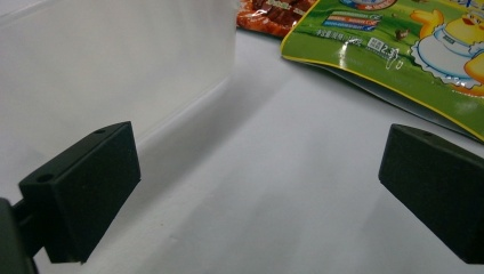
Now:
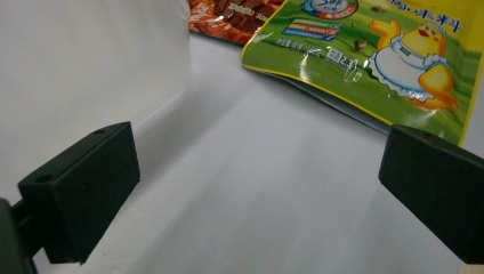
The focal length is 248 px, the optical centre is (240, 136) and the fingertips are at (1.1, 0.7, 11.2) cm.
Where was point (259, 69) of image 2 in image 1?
[299, 59]
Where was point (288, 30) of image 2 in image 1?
[327, 21]
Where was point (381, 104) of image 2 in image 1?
[425, 91]
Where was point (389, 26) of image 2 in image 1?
[432, 16]
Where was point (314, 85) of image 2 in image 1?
[354, 73]
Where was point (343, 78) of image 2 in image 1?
[385, 66]
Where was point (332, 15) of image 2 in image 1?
[372, 6]
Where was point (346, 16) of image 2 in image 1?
[386, 7]
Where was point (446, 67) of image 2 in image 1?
out of view
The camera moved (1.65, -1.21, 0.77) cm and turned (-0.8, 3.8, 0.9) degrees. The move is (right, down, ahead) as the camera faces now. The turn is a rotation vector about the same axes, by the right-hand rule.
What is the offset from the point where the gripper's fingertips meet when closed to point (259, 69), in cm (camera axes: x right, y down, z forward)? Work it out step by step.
Same point in image 1: (299, 59)
Lens distortion: small
Corrected for the turn = (299, 59) rotated by (0.8, -3.8, -0.9) degrees = (281, 55)
Disparity in x = 281 - 259 = 22 px
Pixels from centre = 281 - 240 = 41 px
Depth = (focal length * move right - pixels from centre * move ahead) / disparity = (248 * 1.65 - 41 * 0.77) / 22 = (409.2 - 31.57) / 22 = 377.63 / 22 = 17.2 cm
Right of the camera = (x - centre x) * depth / focal length = (259 - 240) * 17.2 / 248 = 1.3 cm
Down from the camera = (y - centre y) * depth / focal length = (69 - 136) * 17.2 / 248 = -4.6 cm
Offset = (right, down, depth) - fingertips = (1.3, -4.6, 17.2) - (1.1, 0.7, 11.2) = (0.2, -5.3, 6.0) cm
Between the fingers? no
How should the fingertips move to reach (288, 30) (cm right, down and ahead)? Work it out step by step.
Same point in image 1: (327, 21)
Lens distortion: small
Corrected for the turn = (327, 21) rotated by (0.8, -3.8, -0.9) degrees = (308, 18)
Disparity in x = 308 - 288 = 20 px
Pixels from centre = 308 - 240 = 68 px
Depth = (focal length * move right - pixels from centre * move ahead) / disparity = (248 * 1.65 - 68 * 0.77) / 20 = (409.2 - 52.36) / 20 = 356.84 / 20 = 17.8 cm
Right of the camera = (x - centre x) * depth / focal length = (288 - 240) * 17.8 / 248 = 3.4 cm
Down from the camera = (y - centre y) * depth / focal length = (30 - 136) * 17.8 / 248 = -7.6 cm
Offset = (right, down, depth) - fingertips = (3.4, -7.6, 17.8) - (1.1, 0.7, 11.2) = (2.3, -8.3, 6.6) cm
Between the fingers? no
